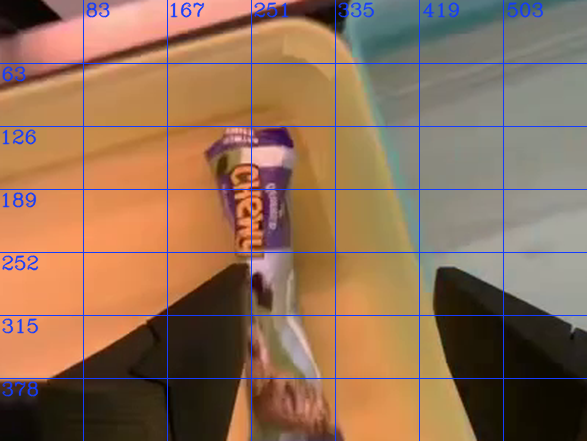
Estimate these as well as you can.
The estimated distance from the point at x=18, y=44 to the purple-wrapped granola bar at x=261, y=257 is 14.1 cm.
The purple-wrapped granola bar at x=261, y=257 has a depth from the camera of 17.4 cm.
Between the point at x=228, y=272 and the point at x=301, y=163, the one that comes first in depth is the point at x=228, y=272.
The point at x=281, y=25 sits 13.9 cm from the camera.
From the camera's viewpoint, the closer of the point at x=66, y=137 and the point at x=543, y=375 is the point at x=543, y=375.
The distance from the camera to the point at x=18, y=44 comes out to 20.2 cm.
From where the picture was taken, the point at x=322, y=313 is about 20.8 cm away.
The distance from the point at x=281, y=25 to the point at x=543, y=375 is 11.5 cm.
